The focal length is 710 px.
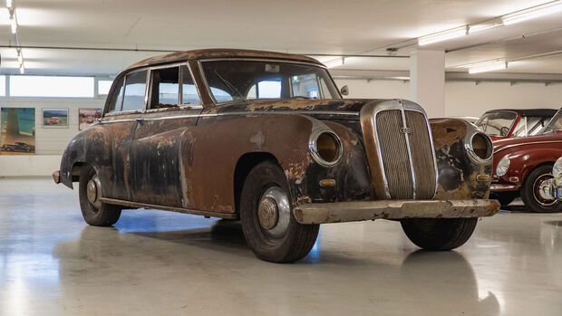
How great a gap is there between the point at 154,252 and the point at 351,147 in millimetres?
1923

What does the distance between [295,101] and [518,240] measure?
2.80 m

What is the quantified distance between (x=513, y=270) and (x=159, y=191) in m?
2.97

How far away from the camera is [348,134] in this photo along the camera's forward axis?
4.97 metres

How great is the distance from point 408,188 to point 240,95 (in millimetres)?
1739

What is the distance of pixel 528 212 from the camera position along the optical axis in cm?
998

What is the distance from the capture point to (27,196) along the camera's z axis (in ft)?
42.1

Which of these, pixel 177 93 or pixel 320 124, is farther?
pixel 177 93

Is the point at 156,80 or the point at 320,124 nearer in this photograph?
the point at 320,124

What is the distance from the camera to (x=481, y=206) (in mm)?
5199

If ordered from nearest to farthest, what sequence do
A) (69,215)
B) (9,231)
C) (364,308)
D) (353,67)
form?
1. (364,308)
2. (9,231)
3. (69,215)
4. (353,67)

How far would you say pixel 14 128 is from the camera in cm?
2483

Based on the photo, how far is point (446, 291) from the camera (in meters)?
4.25

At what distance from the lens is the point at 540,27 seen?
16.1 meters

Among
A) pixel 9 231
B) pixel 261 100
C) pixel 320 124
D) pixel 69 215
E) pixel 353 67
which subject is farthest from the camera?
pixel 353 67

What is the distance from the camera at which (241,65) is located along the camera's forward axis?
6.21 m

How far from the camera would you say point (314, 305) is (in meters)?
3.81

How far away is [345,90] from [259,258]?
2.36 m

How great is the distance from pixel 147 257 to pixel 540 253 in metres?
3.19

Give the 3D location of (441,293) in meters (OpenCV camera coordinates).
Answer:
(0.94, 0.79, 4.17)

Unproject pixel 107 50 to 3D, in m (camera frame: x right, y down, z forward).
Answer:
(-4.78, -2.97, 19.64)

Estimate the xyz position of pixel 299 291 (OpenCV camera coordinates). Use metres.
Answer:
(0.11, 0.78, 4.18)

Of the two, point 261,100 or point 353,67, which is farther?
point 353,67
